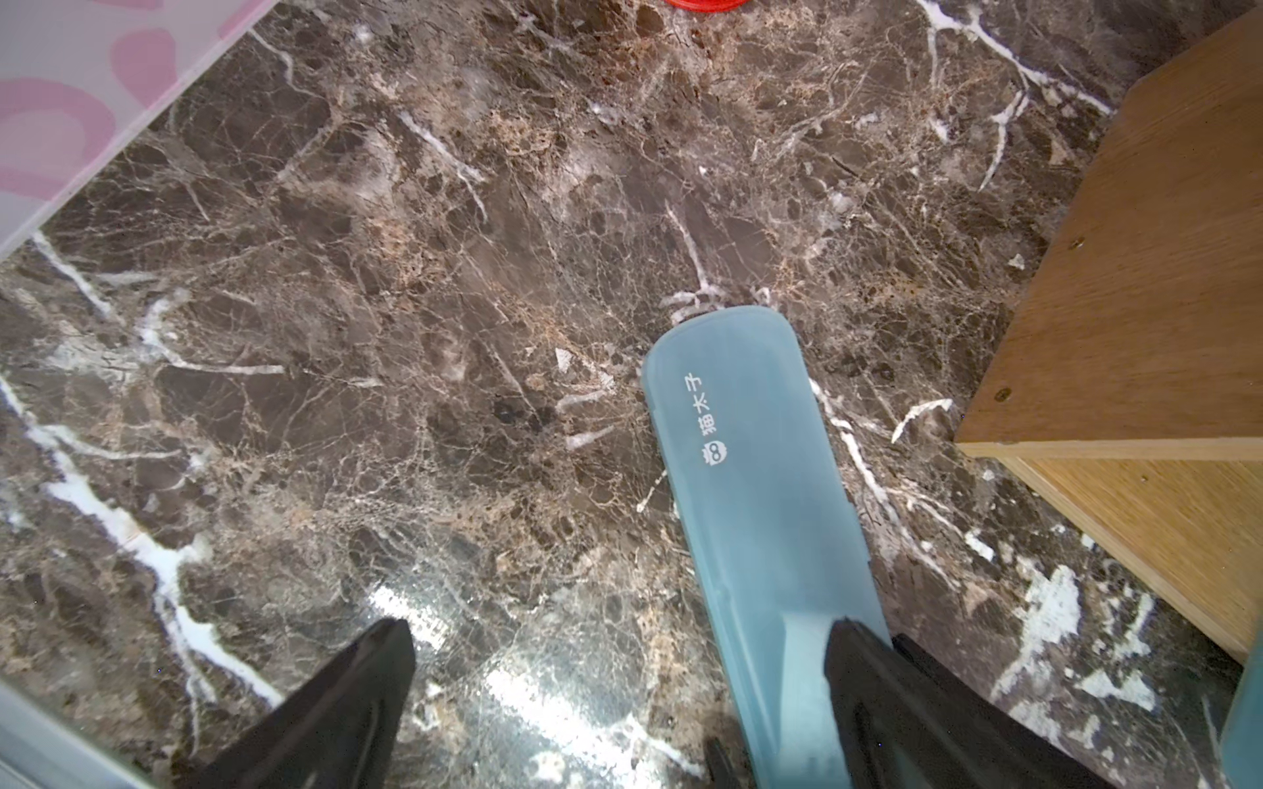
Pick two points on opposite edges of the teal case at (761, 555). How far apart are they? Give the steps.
Actual size ≈ 7.9 cm
Edges: (697, 574), (860, 527)
Size in the image = √((860 - 697)² + (574 - 527)²) = 170 px
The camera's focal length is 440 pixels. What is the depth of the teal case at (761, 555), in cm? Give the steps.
Depth = focal length × actual size / size in the image = 440 × 7.9 / 170 = 20.4 cm
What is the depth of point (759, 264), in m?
0.227
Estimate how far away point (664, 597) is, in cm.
20.1
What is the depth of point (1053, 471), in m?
0.214
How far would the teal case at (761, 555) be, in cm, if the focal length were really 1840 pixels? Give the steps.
Depth = focal length × actual size / size in the image = 1840 × 7.9 / 170 = 85.5 cm
